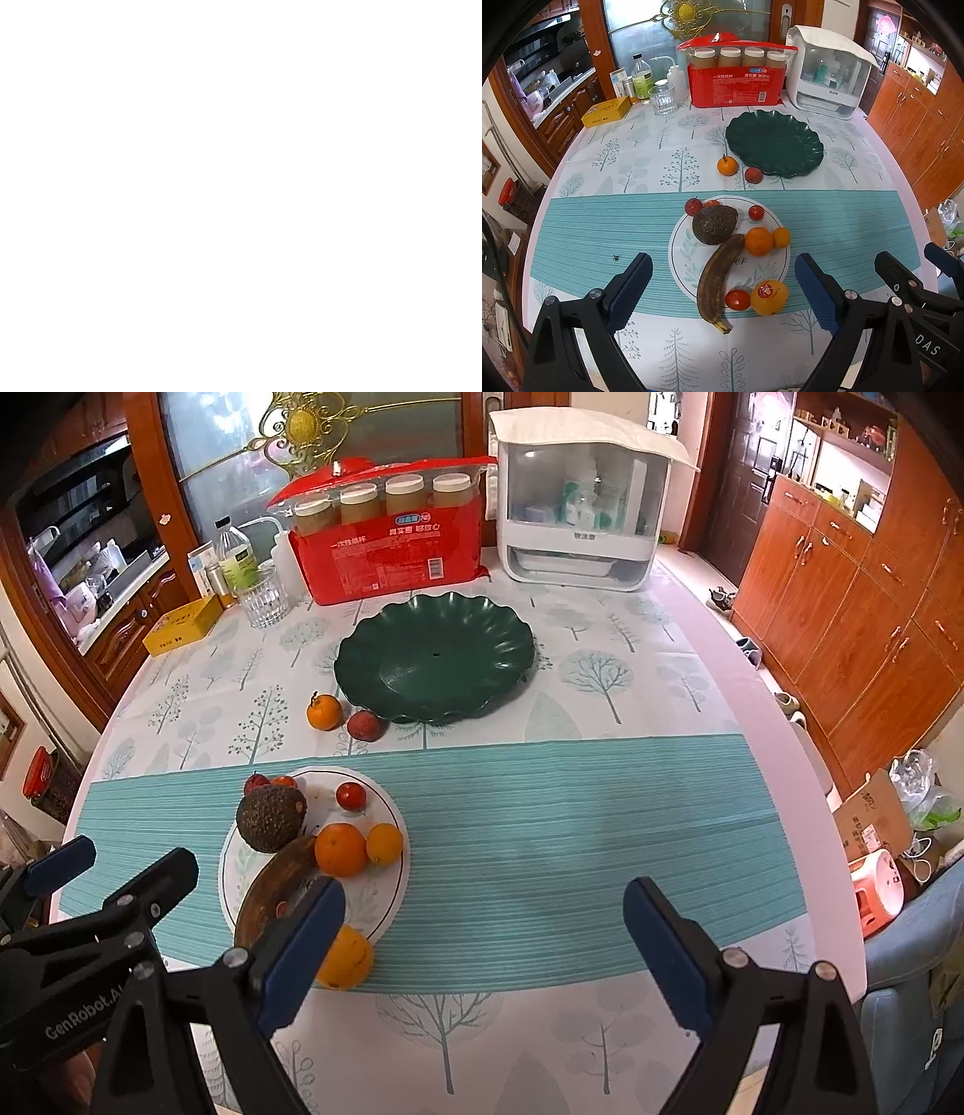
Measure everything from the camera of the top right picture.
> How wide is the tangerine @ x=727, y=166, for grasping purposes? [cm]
around 4.2cm
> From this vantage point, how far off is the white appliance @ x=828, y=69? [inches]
around 15.4in
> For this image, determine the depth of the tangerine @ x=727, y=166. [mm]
around 357mm
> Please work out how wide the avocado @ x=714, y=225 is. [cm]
around 6.2cm
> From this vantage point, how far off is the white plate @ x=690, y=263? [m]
around 0.290m
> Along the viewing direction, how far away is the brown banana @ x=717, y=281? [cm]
around 24.5cm
